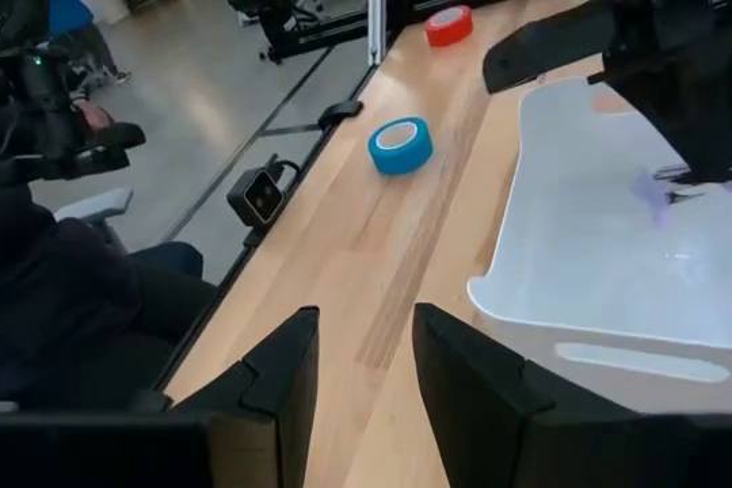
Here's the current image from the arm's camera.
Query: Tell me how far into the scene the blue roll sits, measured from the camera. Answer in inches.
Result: 17.2
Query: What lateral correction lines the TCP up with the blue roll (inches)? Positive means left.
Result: -2.6
